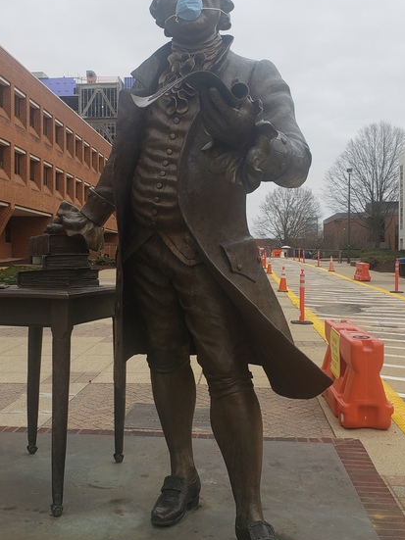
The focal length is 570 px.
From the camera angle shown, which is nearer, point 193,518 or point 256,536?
point 256,536

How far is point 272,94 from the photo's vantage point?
260 cm

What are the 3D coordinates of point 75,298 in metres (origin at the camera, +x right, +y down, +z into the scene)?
(-0.63, 0.14, 2.79)

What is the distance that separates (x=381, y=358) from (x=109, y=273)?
26334mm

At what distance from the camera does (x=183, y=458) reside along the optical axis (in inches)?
114

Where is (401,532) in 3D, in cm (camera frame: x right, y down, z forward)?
(92, 121, 267)

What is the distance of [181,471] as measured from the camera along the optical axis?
2874mm

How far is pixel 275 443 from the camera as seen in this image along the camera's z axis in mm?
3833

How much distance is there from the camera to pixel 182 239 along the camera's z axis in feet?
8.36

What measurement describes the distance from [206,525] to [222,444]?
1.41 ft

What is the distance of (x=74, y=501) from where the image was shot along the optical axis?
9.48ft

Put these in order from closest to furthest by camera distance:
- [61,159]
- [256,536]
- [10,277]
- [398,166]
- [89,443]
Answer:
[256,536], [89,443], [10,277], [61,159], [398,166]

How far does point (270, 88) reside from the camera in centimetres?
261

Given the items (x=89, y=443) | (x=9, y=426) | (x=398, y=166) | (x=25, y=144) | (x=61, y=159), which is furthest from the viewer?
(x=398, y=166)

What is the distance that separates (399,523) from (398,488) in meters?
0.77

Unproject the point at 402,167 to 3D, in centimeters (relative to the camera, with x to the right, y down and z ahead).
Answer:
(2133, -1100, 6164)

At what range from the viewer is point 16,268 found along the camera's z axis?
2594cm

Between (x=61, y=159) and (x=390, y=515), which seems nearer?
(x=390, y=515)

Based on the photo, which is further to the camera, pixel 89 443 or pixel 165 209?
pixel 89 443

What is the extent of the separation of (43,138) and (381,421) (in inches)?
1264

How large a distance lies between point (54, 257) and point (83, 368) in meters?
4.66

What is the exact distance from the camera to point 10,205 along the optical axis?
93.8 feet

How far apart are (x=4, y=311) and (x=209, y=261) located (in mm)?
1187
